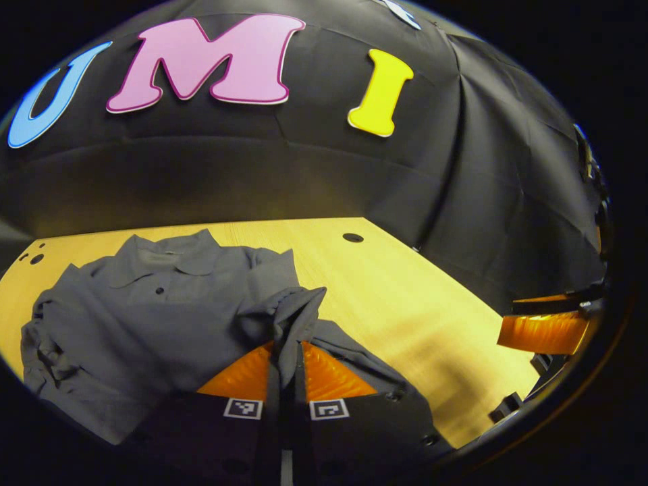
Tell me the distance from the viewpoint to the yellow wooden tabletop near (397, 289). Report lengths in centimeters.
Roughly 39.0 cm
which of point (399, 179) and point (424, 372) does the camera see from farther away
Point (399, 179)
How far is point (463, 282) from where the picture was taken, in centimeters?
Roughly 58.3 cm
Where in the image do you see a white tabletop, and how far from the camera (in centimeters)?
Can't see any white tabletop
